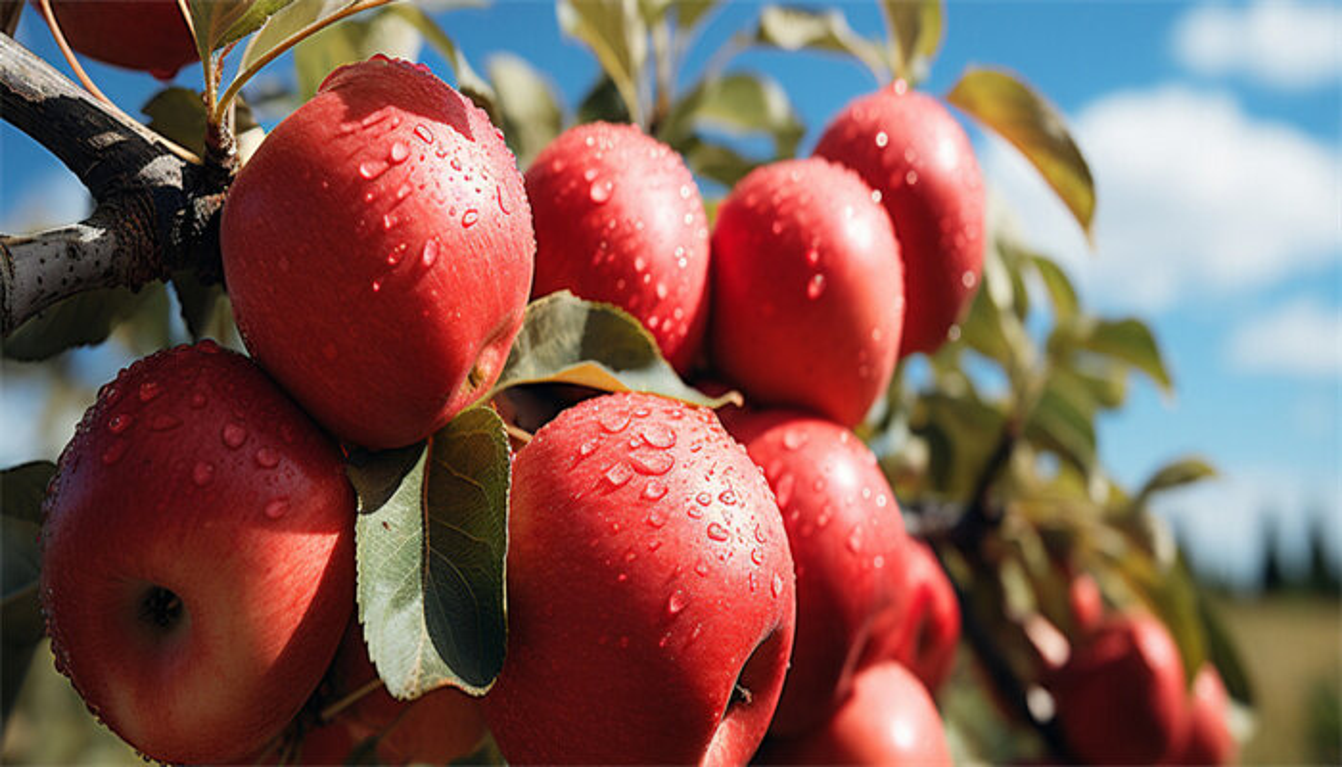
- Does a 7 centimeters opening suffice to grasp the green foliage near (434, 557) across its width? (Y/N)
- Y
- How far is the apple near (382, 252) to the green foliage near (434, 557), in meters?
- 0.067 meters
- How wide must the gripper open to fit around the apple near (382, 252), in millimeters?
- 65 millimeters
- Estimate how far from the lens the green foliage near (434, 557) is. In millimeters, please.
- 305 millimeters
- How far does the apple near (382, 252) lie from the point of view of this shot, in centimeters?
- 29.3 centimeters
